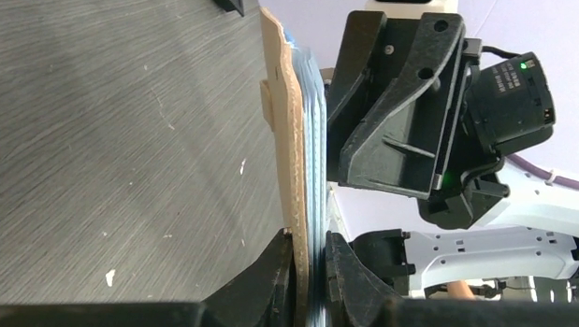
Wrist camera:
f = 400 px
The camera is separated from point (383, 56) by 23.1 centimetres.
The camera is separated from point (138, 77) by 32.7 centimetres.
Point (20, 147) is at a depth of 22.0 centimetres.
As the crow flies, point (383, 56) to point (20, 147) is 20.2 centimetres.
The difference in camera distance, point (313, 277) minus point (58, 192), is -11.4 centimetres.
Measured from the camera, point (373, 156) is 17.8 centimetres away.
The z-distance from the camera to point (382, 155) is 18.6 centimetres.
